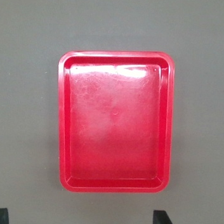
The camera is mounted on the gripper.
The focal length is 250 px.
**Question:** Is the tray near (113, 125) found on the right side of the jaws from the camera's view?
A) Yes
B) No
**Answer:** A)

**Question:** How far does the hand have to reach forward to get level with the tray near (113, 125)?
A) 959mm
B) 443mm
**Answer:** B)

